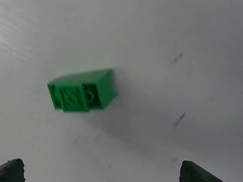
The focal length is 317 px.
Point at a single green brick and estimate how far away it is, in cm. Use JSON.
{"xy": [82, 89], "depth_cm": 16.2}
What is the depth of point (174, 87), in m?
0.179
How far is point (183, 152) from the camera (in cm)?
19.9
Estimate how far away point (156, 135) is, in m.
0.194
